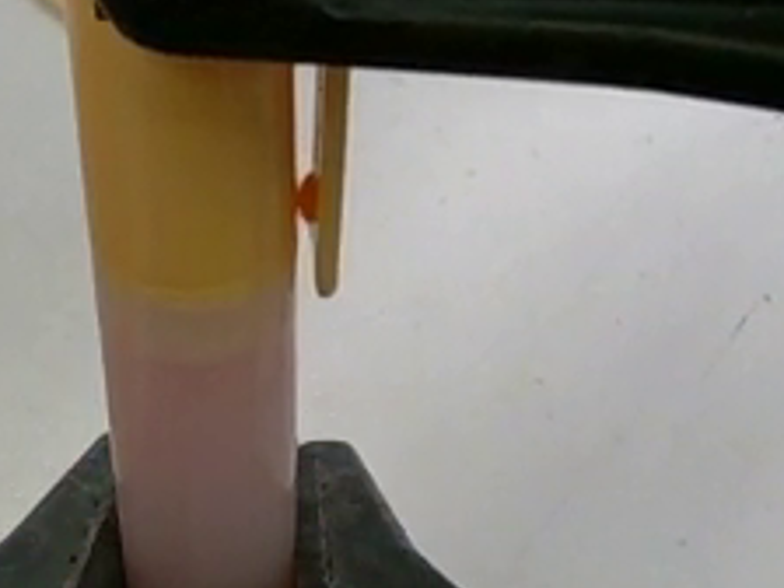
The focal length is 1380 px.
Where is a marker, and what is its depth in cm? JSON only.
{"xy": [183, 141], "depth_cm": 8.9}
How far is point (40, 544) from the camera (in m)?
0.109
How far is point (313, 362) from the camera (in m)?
0.375
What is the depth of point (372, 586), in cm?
9.9
